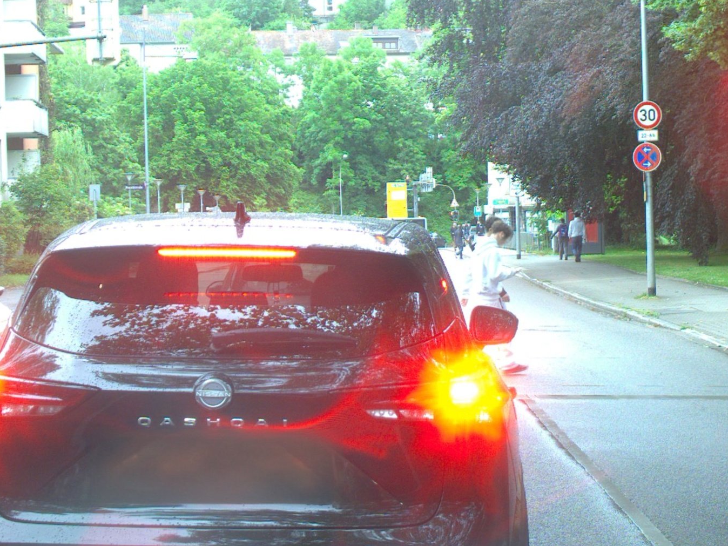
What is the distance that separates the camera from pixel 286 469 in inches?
203

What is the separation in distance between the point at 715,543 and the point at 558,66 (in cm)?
5014

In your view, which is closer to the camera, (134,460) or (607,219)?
(134,460)

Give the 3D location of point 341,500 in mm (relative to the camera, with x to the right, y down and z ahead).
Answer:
(-63, 627, 5132)

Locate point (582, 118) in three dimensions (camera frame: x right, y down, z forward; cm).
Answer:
(603, -422, 5091)

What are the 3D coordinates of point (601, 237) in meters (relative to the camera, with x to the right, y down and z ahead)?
(9.56, -1.41, 74.22)

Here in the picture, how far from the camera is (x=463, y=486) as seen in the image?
5.14m

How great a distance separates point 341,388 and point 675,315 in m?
28.2

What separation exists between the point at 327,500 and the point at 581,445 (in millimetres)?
8718

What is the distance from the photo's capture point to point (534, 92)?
6304cm

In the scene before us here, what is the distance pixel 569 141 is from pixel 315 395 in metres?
49.6

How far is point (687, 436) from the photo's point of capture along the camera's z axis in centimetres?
1469

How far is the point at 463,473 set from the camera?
5219 mm

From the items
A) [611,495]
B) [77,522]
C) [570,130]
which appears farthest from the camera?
[570,130]

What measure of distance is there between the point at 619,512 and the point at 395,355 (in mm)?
5616

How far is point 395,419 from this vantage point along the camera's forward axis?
17.1ft

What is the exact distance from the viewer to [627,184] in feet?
214

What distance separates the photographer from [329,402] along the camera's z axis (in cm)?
513

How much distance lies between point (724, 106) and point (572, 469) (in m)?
43.6

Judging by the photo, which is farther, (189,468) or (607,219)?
(607,219)

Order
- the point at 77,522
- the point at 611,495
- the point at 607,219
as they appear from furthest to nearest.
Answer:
the point at 607,219 > the point at 611,495 > the point at 77,522

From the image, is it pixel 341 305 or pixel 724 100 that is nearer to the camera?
pixel 341 305

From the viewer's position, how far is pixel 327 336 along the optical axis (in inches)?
201
